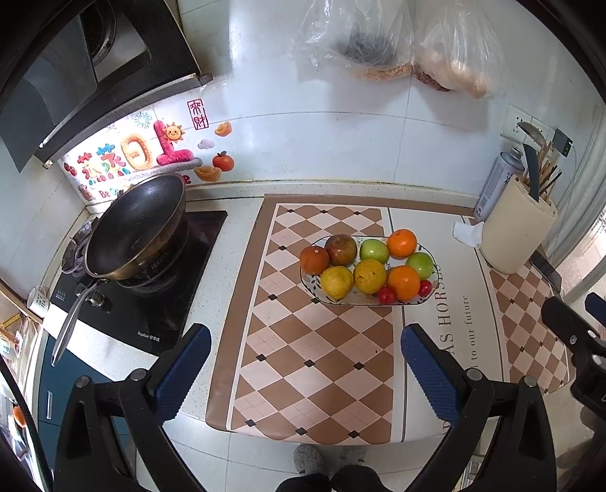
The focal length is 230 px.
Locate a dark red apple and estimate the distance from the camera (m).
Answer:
(342,249), 0.420 m

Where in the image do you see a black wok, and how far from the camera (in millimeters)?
[136,227], 498 millimeters

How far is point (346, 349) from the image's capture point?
1.219 ft

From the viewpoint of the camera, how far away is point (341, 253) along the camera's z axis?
1.374 ft

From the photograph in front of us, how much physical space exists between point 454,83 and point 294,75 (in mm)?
303

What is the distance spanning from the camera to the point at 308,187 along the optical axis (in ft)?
1.933

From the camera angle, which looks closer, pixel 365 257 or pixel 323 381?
pixel 323 381

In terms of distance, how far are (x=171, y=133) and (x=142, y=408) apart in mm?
635

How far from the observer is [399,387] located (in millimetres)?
320

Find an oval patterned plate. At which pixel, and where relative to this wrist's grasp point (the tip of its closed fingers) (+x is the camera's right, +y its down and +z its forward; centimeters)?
(434,288), offset (24.8, 2.7, 26.0)

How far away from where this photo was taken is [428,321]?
1.259 feet

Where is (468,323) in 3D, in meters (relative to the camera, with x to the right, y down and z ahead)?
(0.327, 0.135, 0.367)

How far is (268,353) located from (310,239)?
262 millimetres

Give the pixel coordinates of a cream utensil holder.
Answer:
[517,229]

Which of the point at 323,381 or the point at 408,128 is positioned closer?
the point at 323,381

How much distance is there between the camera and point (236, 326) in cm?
41.0

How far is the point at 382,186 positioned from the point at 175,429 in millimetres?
1446

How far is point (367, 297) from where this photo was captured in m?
0.412

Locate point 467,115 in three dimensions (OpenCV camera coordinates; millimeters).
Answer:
(368, -318, 356)

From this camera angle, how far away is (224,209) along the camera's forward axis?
609mm

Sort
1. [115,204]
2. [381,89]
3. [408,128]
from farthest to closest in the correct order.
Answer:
[115,204] > [408,128] > [381,89]
